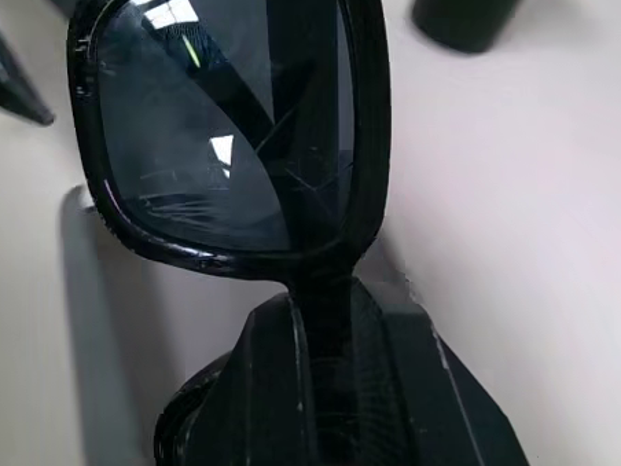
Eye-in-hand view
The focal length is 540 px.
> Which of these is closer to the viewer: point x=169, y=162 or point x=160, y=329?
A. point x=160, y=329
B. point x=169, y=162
B
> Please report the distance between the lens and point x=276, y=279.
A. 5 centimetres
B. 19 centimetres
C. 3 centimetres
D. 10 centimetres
D
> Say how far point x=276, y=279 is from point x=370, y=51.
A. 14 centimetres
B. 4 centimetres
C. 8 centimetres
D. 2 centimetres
B
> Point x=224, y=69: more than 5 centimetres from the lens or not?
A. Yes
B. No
A
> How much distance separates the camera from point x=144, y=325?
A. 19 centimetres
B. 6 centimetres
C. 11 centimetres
A
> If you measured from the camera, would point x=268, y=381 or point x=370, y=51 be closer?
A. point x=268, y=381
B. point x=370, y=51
A
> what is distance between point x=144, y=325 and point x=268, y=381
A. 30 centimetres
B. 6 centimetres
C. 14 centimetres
C
